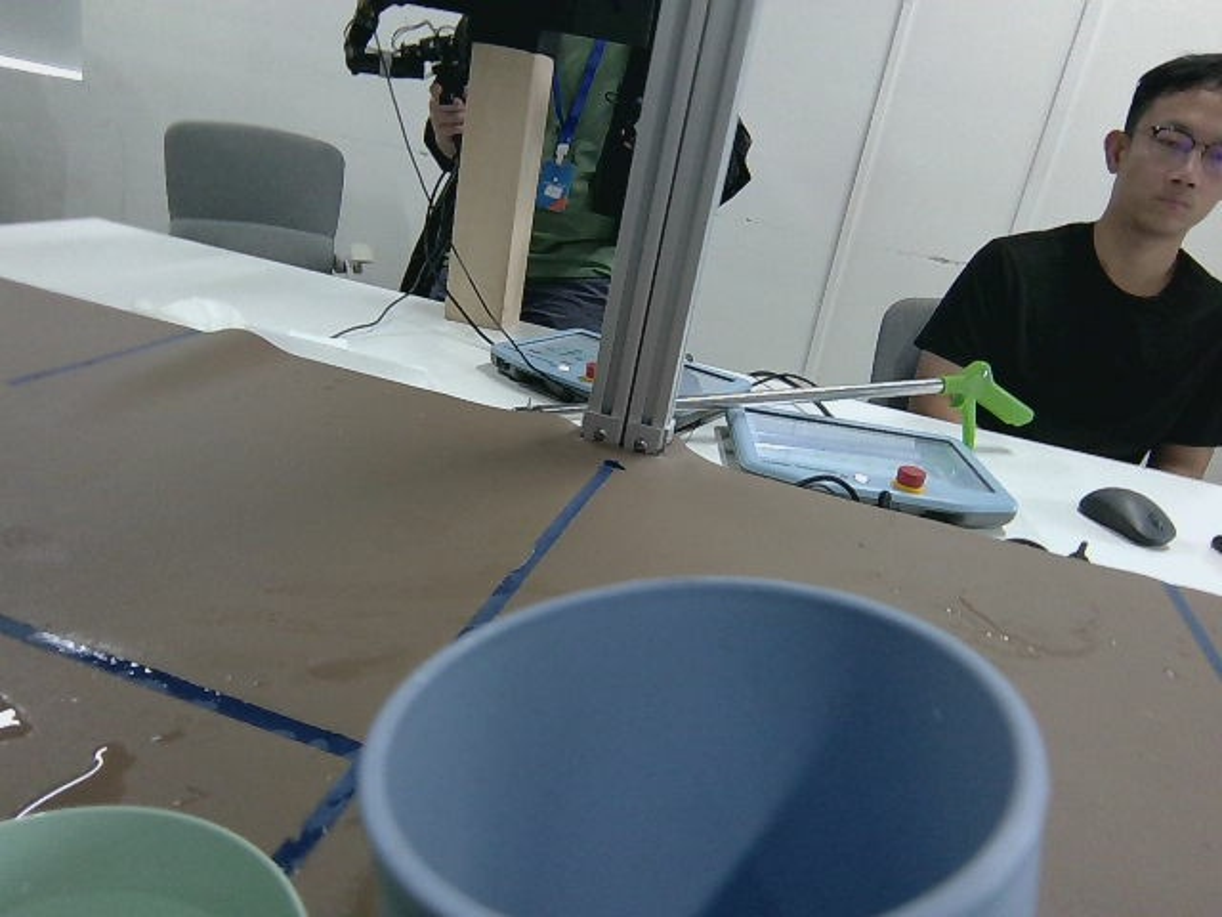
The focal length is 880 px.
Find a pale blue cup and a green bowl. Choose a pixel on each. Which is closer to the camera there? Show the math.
Pale blue cup: at (663, 746), depth ≈ 16.3 cm
Green bowl: at (100, 860), depth ≈ 23.9 cm
Comparison: 16.3 < 23.9
Closer: pale blue cup
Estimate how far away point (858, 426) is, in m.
1.093
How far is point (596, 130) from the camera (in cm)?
158.7
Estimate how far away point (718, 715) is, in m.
0.163
